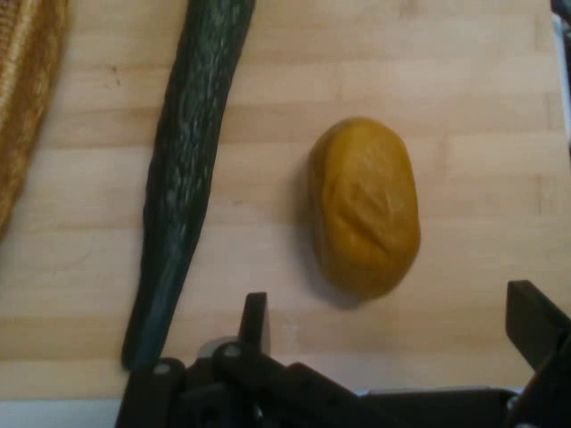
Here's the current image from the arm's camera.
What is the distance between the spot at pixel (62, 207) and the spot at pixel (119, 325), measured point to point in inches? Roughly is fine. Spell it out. three inches
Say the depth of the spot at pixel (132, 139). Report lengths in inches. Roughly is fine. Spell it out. twelve inches
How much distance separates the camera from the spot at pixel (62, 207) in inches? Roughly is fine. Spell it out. twelve inches
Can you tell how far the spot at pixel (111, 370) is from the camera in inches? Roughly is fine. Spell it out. eleven inches
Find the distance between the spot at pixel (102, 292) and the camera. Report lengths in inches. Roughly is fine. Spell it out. eleven inches
